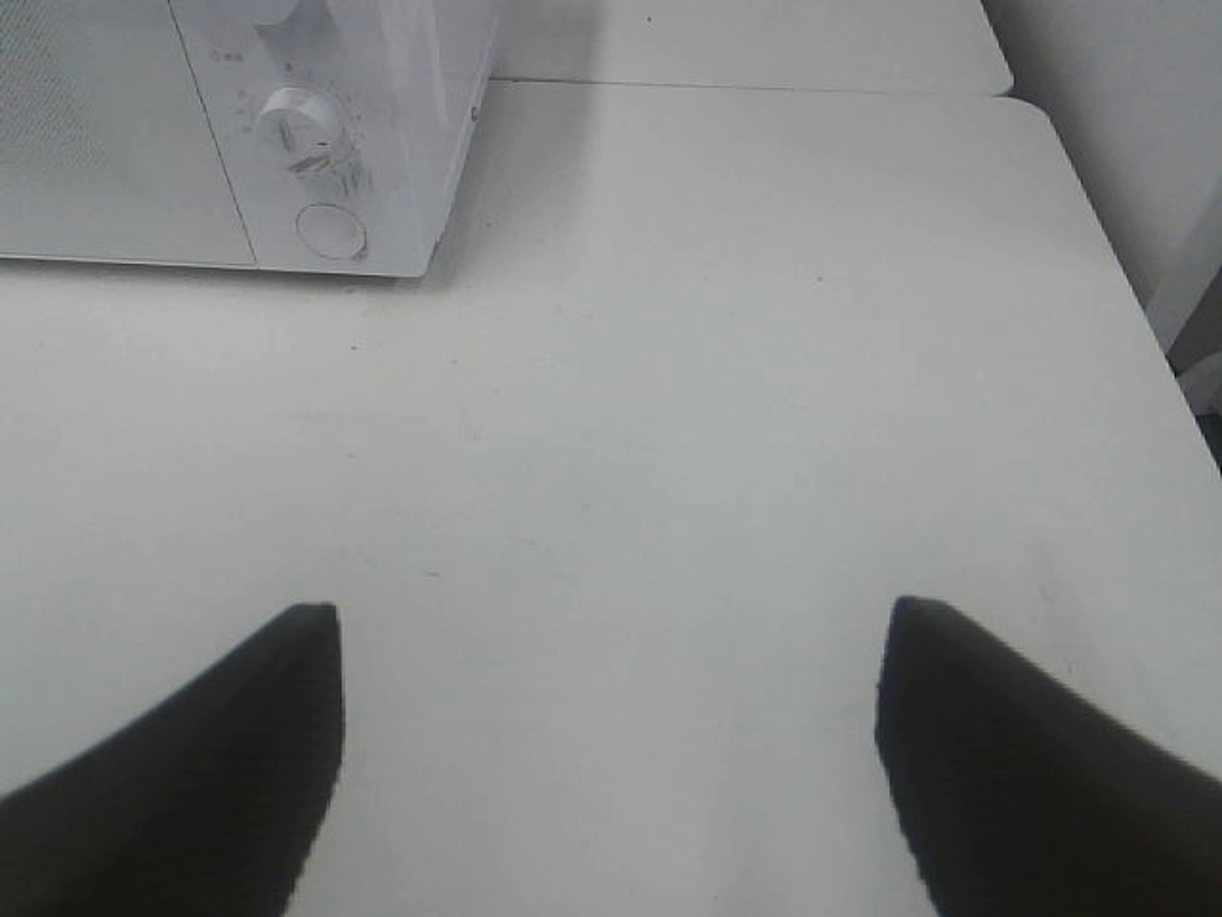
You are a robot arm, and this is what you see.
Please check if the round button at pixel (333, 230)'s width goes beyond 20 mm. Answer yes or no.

yes

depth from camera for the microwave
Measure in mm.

It's 443 mm away.

